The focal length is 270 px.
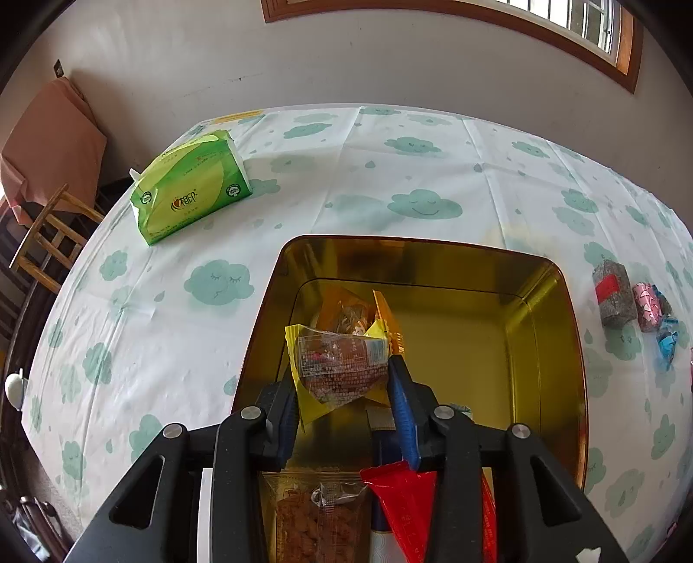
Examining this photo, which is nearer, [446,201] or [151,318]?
[151,318]

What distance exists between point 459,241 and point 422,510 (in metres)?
0.195

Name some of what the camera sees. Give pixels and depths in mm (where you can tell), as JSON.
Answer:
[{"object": "green tissue pack", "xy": [191, 191], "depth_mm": 221}, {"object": "yellow-edged clear snack packet", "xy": [340, 366]}, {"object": "open gold tin", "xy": [541, 329], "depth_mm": 146}, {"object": "grey bar", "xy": [611, 295]}, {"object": "orange packet", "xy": [347, 310], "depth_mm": 154}, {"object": "red packet", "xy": [406, 498], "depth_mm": 94}]

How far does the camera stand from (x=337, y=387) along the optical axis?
10.5 centimetres

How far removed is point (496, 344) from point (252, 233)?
220mm

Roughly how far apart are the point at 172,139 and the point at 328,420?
175.7 cm

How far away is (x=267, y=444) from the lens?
65 millimetres

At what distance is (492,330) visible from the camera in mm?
166

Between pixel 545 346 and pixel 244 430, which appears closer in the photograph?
pixel 244 430

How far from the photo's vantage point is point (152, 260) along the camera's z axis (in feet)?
0.759

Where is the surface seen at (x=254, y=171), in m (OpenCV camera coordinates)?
(-0.111, -0.150, 0.288)

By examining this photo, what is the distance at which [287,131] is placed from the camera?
341mm

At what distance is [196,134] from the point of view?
1.345 feet

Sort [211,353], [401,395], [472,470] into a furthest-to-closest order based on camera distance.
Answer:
[211,353] → [401,395] → [472,470]

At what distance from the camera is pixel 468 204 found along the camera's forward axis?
228 millimetres

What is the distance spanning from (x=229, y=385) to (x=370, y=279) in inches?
4.79

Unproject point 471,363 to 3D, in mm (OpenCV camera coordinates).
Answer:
(83, 45, 157)

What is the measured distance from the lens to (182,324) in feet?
0.618
